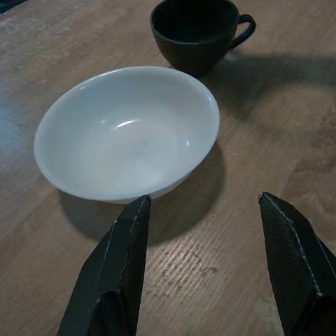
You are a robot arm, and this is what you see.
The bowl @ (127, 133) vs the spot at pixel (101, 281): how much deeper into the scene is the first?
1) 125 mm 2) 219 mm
2) 219 mm

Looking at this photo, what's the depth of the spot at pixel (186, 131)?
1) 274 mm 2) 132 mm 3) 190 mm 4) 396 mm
1) 274 mm

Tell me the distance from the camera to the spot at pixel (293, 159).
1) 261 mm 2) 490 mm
1) 261 mm

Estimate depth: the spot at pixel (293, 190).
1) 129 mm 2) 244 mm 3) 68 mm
2) 244 mm

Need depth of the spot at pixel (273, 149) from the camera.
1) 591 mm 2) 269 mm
2) 269 mm

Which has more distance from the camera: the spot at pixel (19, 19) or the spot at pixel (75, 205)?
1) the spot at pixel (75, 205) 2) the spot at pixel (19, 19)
2) the spot at pixel (19, 19)

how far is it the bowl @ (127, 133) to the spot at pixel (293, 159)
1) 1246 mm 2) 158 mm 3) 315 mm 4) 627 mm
2) 158 mm

